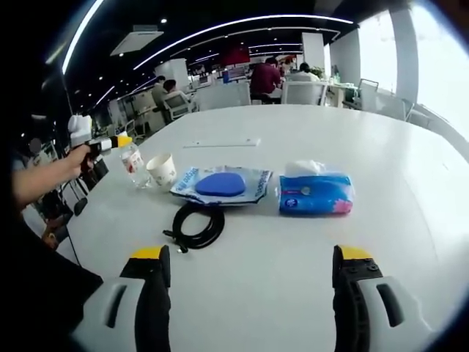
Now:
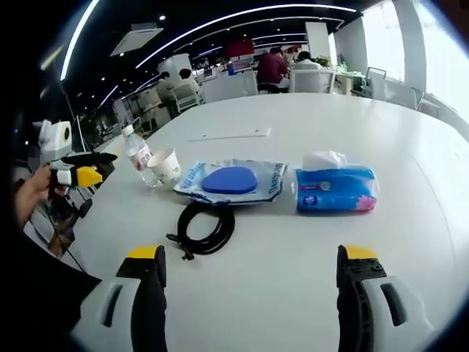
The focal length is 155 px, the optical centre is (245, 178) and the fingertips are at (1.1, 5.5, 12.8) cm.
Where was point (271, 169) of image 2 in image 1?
[258, 175]
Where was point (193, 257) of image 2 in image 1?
[187, 251]
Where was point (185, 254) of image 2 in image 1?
[180, 248]
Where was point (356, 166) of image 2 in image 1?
[334, 174]
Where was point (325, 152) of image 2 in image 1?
[306, 161]
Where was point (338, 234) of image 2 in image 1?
[318, 234]
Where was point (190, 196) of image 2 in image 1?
[184, 197]
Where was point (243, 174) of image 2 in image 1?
[233, 179]
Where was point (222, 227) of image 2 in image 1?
[213, 225]
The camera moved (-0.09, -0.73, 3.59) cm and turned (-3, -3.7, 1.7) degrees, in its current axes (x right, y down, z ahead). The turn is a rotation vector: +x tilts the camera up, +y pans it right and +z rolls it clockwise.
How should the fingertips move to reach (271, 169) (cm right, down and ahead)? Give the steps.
Match in image 1: (258, 175)
Lens distortion: small
Without the rotation = (258, 175) rotated by (3, 3.7, -1.7) degrees = (268, 166)
Shift in x = 268 - 271 = -3 px, too small to triangulate
Depth by eye ~ 30.8 cm
Right of the camera = (x - centre x) * depth / focal length = (271 - 245) * 30.8 / 155 = 5.2 cm
Down from the camera = (y - centre y) * depth / focal length = (169 - 178) * 30.8 / 155 = -1.8 cm
From the fingertips = (right, down, depth) - fingertips = (5.2, -1.8, 30.8) - (1.1, 5.5, 12.8) = (4.1, -7.3, 18.0) cm
Between the fingers? no
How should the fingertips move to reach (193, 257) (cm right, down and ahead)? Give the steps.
Match in image 1: (187, 251)
Lens distortion: large, but it has little effect on this depth
Without the rotation = (187, 251) rotated by (3, 3.7, -1.7) degrees = (201, 241)
Shift in y = 241 - 257 = -16 px
Pixels from centre = 241 - 178 = 63 px
Depth = (focal length * move down - pixels from centre * move ahead) / shift = (155 * (-0.73) - 63 * 3.59) / (-16) = (-113.15 - 226.17) / (-16) = -339.32 / (-16) = 21.2 cm
Right of the camera ~ -8.3 cm
Down from the camera ~ 12.5 cm
From the fingertips = (right, down, depth) - fingertips = (-8.3, 12.5, 21.2) - (1.1, 5.5, 12.8) = (-9.4, 7.0, 8.4) cm
Between the fingers? no
